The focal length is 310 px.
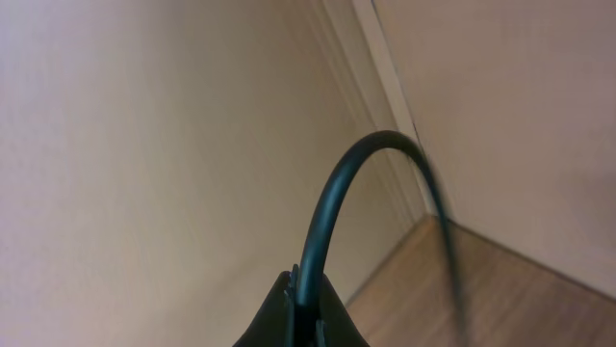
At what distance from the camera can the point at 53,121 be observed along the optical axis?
23.2cm

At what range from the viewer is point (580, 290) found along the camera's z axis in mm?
389

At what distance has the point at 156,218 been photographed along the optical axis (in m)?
0.296

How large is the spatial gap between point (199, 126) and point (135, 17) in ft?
0.322

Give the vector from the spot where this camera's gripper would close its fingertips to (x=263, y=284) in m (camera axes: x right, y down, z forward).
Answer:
(-0.053, 0.107, 0.300)

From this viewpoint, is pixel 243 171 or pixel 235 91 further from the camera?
pixel 243 171

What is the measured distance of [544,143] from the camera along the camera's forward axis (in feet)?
0.954

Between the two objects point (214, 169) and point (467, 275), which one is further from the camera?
point (467, 275)

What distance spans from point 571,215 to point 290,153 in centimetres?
30.6

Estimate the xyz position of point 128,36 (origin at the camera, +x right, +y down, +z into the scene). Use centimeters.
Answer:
(-13.7, -10.6, 24.0)

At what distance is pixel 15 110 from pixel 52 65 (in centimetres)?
4.1

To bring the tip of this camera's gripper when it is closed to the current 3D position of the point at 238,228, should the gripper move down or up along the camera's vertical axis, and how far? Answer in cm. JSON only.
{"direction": "down", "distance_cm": 2.8}

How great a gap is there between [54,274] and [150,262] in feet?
0.246

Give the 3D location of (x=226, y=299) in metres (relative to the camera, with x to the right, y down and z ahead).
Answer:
(-0.093, 0.151, 0.372)

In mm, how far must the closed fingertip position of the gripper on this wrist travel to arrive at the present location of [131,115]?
233

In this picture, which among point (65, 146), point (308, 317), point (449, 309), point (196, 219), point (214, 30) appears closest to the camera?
point (308, 317)

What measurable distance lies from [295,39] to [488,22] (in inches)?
6.73

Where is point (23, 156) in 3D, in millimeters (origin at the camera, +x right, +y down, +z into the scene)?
(-209, -12, 229)

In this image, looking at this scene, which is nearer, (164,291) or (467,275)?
(164,291)

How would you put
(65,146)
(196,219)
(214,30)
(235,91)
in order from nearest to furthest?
1. (65,146)
2. (214,30)
3. (235,91)
4. (196,219)

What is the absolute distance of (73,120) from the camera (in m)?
0.238

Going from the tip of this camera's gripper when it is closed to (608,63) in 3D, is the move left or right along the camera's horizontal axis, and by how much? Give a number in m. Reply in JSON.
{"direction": "right", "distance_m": 0.210}

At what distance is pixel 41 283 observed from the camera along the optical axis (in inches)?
10.29

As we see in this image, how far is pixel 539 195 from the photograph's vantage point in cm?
33.8

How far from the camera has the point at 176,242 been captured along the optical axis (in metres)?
0.314

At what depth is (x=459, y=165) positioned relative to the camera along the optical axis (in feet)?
1.298

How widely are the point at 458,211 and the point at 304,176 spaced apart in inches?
10.14
